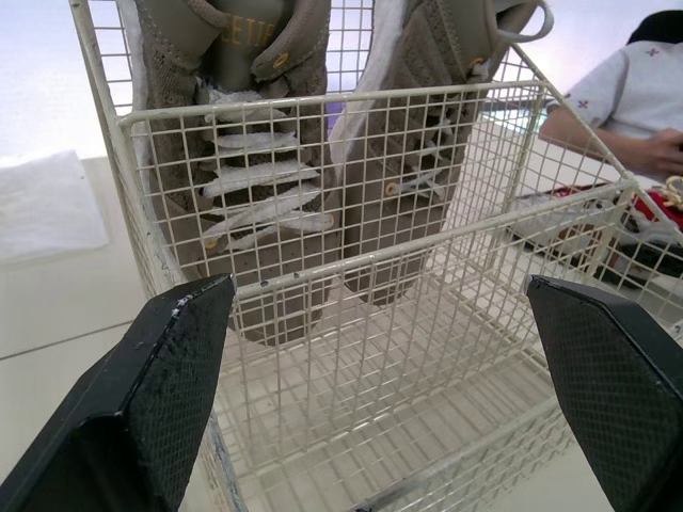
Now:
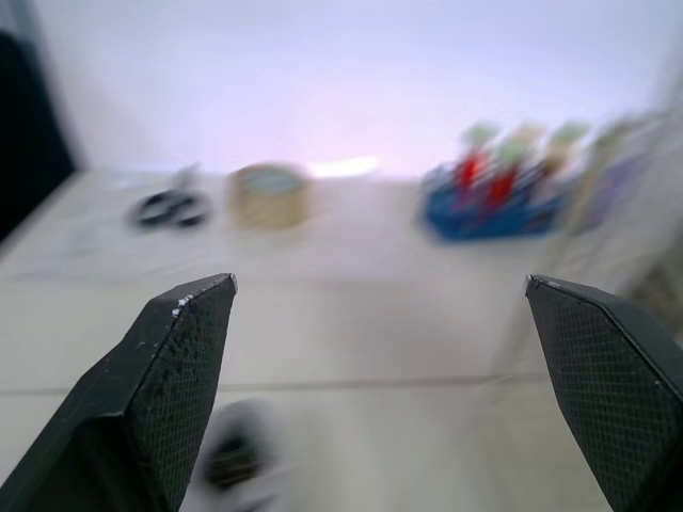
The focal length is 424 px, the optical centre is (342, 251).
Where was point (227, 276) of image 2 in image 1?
on the gripper
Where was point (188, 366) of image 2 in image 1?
on the gripper
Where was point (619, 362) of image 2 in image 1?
on the gripper
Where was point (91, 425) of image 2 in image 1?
on the gripper
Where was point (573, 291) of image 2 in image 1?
on the gripper
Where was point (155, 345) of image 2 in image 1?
on the gripper
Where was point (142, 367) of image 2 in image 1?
on the gripper
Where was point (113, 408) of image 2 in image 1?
on the gripper
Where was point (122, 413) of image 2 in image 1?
on the gripper
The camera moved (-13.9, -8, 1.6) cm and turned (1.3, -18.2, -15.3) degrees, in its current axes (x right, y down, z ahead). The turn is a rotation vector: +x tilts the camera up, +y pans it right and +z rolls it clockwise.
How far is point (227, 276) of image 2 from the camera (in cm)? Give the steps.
Match in image 1: it moves with the camera, so can't triangulate
Depth by eye ≈ 9.7 cm
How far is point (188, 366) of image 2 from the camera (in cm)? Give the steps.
Match in image 1: it moves with the camera, so can't triangulate
Depth by eye ≈ 7.2 cm
